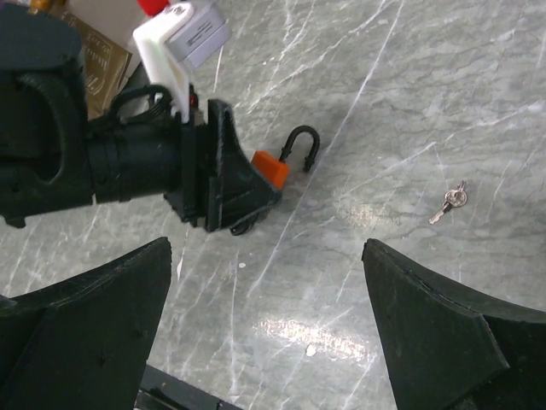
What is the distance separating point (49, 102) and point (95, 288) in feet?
0.38

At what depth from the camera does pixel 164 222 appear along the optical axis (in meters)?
0.41

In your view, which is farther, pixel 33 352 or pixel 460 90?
pixel 460 90

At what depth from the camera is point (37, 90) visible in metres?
0.15

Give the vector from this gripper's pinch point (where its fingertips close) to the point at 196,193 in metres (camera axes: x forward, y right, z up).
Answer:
(0.102, -0.057, 0.026)

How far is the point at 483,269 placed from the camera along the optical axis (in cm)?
24.7

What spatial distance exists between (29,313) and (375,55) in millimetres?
331

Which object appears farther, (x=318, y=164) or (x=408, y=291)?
(x=318, y=164)

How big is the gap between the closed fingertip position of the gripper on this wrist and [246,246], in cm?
20.4

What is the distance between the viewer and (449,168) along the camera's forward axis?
0.27 m

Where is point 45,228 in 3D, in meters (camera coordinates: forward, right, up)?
(0.541, -0.380, -0.041)

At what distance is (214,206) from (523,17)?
0.28 m

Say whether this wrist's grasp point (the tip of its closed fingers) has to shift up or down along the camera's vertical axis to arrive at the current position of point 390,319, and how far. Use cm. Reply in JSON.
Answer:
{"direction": "down", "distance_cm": 2.1}

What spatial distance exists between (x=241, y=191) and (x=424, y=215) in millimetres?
151

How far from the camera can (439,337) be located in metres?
0.08

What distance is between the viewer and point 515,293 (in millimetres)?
235

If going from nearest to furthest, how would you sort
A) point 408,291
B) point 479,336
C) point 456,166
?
point 479,336
point 408,291
point 456,166

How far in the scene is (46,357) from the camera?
7.0 cm

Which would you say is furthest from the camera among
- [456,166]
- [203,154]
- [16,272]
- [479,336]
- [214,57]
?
[16,272]

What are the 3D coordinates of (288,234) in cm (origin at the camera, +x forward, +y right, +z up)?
(32.8, 0.9, -3.0)

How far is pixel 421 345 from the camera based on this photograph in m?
0.09

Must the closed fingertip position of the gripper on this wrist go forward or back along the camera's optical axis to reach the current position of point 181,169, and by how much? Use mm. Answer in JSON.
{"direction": "forward", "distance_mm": 91}

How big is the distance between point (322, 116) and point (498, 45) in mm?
156

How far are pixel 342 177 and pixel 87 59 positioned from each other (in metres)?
0.41

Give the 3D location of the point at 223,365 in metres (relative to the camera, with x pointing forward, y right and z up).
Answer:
(0.338, -0.057, -0.164)

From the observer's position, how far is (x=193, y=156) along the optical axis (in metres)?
0.23

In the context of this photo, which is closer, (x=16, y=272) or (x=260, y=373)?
(x=260, y=373)
